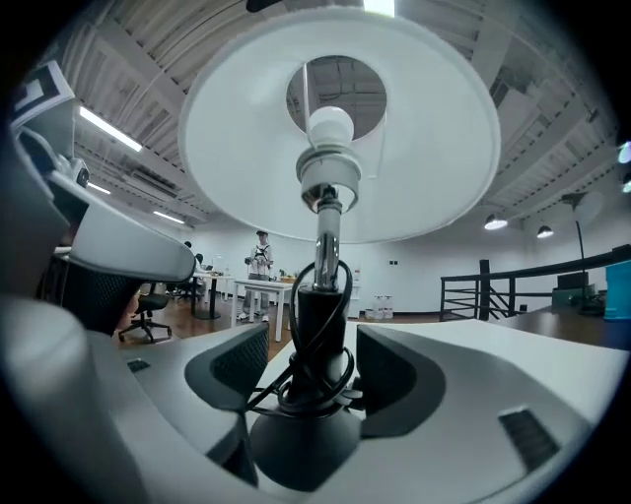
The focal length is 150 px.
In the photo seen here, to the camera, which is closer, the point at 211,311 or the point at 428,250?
the point at 211,311

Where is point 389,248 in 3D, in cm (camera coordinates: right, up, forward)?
(189.4, 8.3, 350.3)

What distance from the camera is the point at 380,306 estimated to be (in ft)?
10.163

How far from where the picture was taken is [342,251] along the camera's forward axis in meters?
3.683

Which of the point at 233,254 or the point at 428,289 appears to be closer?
the point at 428,289

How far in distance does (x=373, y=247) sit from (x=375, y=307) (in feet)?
4.774

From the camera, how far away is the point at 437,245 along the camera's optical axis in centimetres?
325.3

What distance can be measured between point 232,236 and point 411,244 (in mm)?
5228

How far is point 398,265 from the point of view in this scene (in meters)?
3.405

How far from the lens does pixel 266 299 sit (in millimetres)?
2685

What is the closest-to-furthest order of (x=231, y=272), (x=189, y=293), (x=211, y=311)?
(x=211, y=311) < (x=189, y=293) < (x=231, y=272)

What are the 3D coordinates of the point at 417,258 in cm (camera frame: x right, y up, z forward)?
(261.2, -16.7, 333.3)

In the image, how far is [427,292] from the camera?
123.77 inches

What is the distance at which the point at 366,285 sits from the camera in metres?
3.460

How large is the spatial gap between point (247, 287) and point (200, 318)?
1063mm

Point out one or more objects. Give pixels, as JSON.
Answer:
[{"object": "black stem", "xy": [318, 305]}]

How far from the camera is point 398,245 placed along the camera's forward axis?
3.472 metres

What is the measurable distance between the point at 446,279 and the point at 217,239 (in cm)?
607.5
